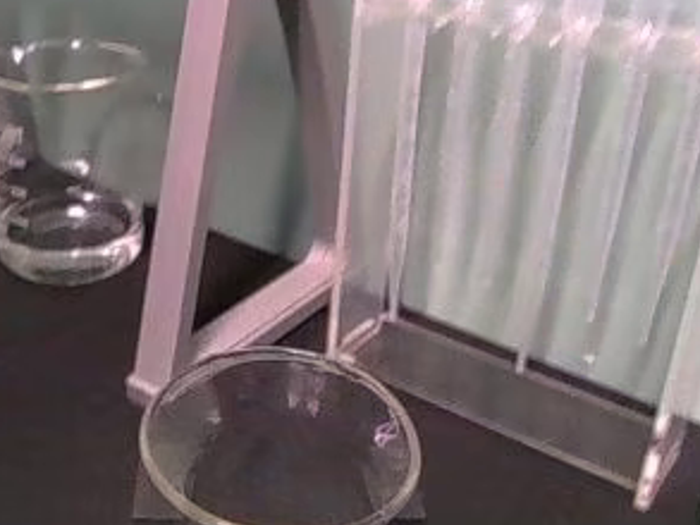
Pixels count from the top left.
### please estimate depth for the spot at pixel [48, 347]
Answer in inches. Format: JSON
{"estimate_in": 17.8}

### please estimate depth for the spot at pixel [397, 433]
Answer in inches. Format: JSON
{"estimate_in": 6.3}

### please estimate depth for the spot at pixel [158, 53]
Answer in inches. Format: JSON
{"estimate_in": 22.2}

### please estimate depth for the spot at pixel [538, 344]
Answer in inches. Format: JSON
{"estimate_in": 18.9}

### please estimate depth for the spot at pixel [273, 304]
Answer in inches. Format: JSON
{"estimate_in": 19.0}

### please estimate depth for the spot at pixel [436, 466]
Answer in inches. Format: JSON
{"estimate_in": 16.0}

